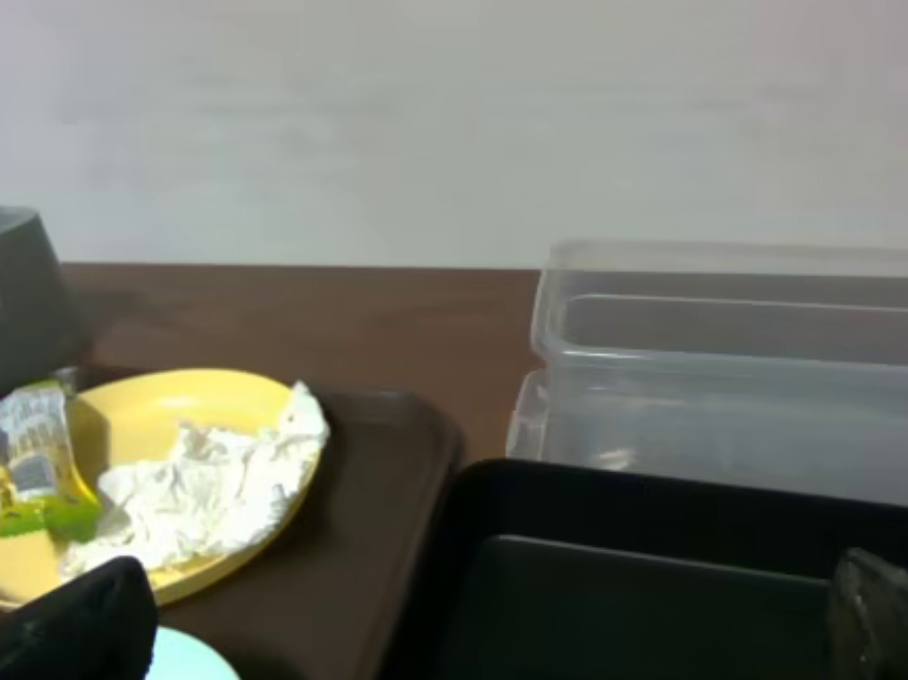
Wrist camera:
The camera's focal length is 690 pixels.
In normalised coordinates running from -1 at the right edge to +1 at the left edge, is the plate at pixel (x=129, y=413)'s horizontal coordinate negative or positive?
Positive.

To centre the plate at pixel (x=129, y=413), which direction would be counterproductive to pan, right or left?
Right.

